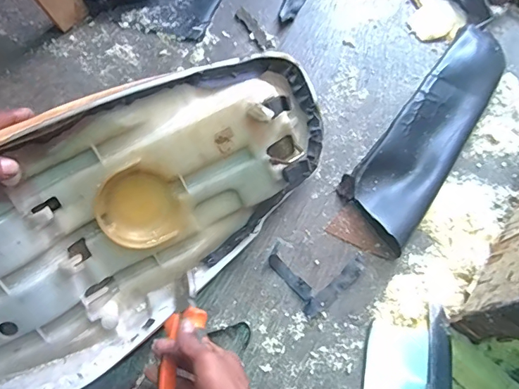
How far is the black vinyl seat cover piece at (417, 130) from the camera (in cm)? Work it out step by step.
Opposite edges: (489, 31), (368, 219)
Physical size ≈ 31.9 cm
Size in pixels = √((489 − 368)² + (219 − 31)²) = 224 px
Focal length ≈ 440 px
Depth = focal length × physical size ÷ size in pixels = 440 × 31.9 ÷ 224 = 62.7 cm
